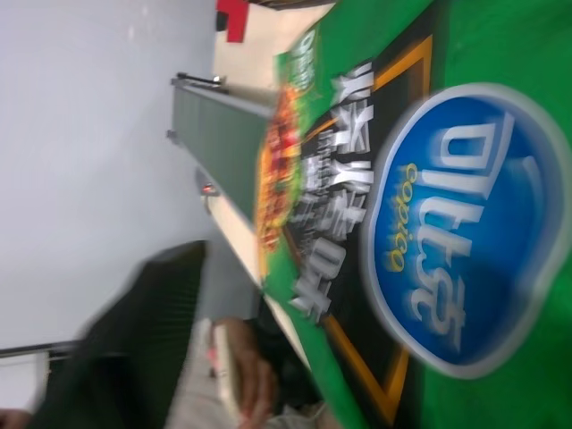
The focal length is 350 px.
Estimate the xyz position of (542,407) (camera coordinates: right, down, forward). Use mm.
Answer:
(54, 41, 74)

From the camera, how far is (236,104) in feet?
1.08

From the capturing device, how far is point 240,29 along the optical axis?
506 mm

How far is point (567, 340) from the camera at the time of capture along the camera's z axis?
0.07 meters

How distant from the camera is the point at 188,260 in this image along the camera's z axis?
0.09 metres

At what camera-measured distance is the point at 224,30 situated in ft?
1.95

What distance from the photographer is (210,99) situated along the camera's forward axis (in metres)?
0.41

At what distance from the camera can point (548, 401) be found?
0.07 metres

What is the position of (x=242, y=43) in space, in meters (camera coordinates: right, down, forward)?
(-0.063, -0.252, 0.508)

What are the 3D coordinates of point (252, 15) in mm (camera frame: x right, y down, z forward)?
(-45, -273, 473)

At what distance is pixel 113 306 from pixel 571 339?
0.09m

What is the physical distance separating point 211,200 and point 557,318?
62.1cm

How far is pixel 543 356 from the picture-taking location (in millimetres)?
73

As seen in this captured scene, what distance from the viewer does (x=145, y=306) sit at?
2.72 inches
